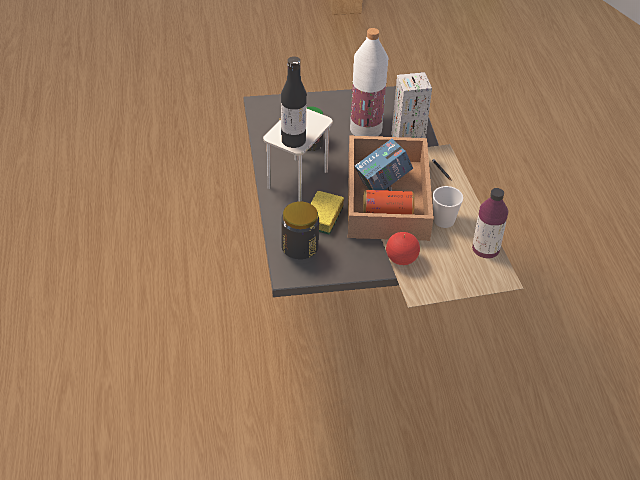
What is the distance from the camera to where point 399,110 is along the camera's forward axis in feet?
8.244

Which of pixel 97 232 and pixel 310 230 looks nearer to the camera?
pixel 310 230

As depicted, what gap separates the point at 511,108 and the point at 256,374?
1809 millimetres

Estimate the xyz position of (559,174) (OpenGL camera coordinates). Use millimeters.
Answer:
(979, 268, -3957)

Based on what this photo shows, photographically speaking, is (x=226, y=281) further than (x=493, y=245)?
Yes

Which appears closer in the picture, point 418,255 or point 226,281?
point 418,255

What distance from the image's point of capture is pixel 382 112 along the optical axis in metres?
2.585

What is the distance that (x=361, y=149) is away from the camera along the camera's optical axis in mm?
2523

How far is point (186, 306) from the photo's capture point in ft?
11.188

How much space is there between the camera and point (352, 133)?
263.3cm

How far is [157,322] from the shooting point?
11.009 ft

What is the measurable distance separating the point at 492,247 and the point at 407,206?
0.748 ft

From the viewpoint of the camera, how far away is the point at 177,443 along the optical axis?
301.4 cm

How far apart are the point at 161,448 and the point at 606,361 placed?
4.946ft

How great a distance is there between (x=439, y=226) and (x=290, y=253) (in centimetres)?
38.3

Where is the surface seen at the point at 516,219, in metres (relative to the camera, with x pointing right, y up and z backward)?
(0.764, 0.080, -3.763)

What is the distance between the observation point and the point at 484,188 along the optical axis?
388.6 cm

